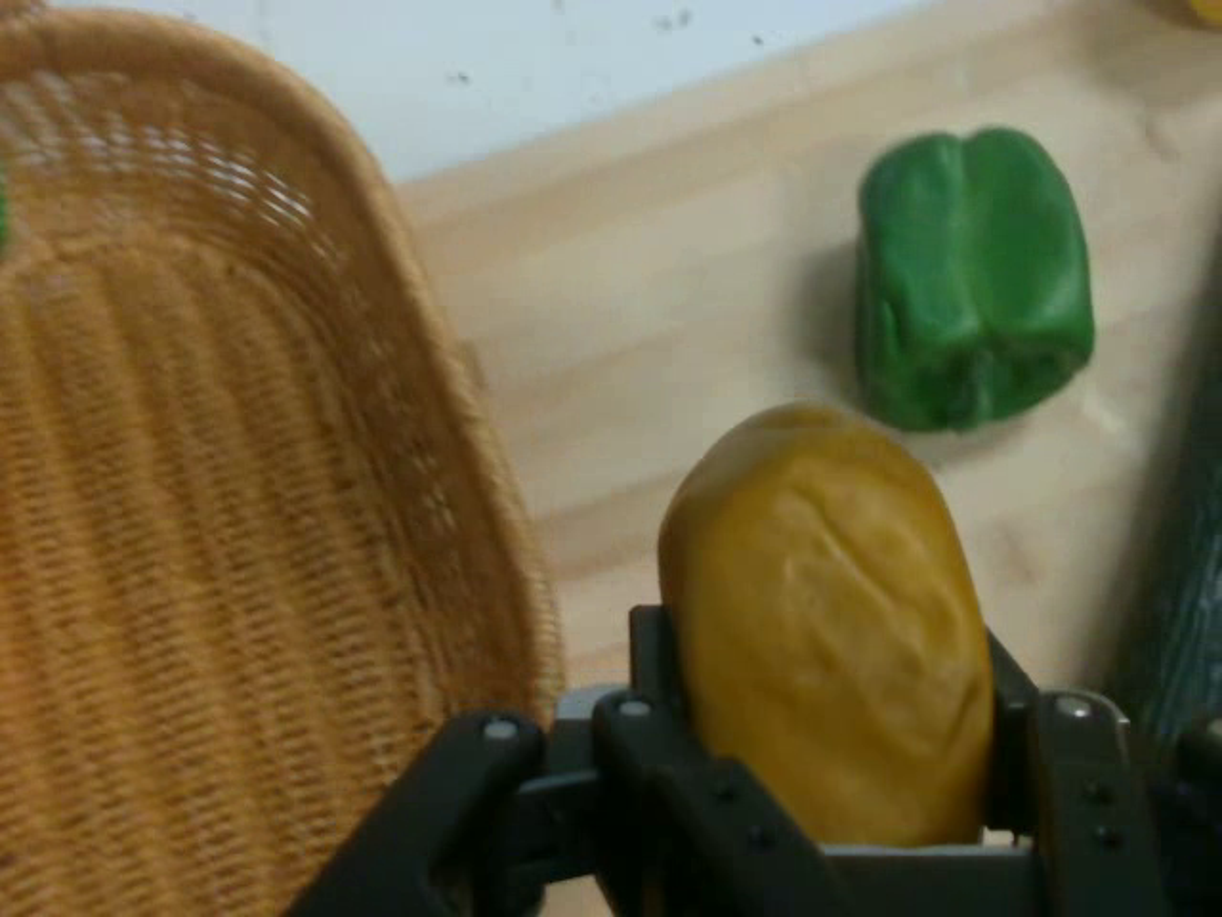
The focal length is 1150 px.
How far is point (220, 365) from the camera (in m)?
0.398
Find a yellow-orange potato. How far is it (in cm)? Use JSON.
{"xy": [831, 619], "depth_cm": 14.3}
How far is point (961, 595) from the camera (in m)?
0.148
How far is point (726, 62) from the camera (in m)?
0.433
